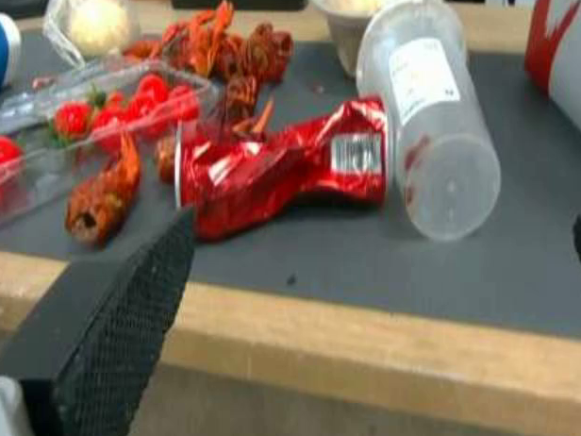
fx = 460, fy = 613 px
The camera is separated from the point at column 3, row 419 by 7.2 centimeters.
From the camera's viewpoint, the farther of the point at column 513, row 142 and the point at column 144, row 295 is the point at column 513, row 142.
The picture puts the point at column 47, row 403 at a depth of 7.7 centimeters.
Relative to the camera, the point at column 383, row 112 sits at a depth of 29.4 centimeters.
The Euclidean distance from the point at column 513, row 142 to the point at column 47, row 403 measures 37.5 centimeters.
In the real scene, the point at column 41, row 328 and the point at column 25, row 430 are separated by 1.3 centimeters, point to point.
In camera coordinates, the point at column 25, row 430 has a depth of 7.6 centimeters.
